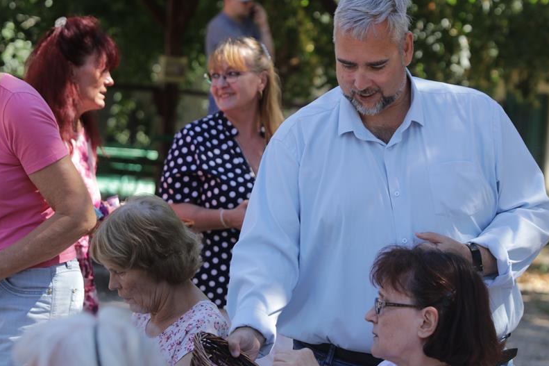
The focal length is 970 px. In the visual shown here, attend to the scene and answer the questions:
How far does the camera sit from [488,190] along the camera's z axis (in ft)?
9.83

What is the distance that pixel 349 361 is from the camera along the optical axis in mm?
3039

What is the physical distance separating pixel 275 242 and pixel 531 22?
26.7 ft

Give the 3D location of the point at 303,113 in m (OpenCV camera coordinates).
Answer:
(0.09, -0.22, 3.16)

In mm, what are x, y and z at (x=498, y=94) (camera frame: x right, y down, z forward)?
(3956, -1568, 17154)

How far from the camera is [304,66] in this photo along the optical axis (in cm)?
1165

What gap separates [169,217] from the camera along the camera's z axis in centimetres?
324

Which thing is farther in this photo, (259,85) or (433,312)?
(259,85)

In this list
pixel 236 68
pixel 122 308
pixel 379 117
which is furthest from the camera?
pixel 236 68

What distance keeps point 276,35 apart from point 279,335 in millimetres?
7916

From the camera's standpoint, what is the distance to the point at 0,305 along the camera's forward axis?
3.30 m

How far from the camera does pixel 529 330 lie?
9.17 meters

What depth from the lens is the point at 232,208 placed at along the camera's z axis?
159 inches

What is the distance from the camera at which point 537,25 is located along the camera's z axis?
1039cm

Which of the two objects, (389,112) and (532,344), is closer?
(389,112)

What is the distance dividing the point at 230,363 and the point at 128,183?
28.2 feet

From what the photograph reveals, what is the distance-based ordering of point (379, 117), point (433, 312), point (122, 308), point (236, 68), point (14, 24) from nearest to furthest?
point (122, 308) → point (433, 312) → point (379, 117) → point (236, 68) → point (14, 24)

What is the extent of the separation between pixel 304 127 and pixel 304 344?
71 cm

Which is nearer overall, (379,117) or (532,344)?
(379,117)

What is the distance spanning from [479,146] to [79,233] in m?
1.34

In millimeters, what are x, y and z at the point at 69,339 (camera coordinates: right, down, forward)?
(-409, 314, 1950)

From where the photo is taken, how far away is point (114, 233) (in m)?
3.18

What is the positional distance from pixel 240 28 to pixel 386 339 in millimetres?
4967
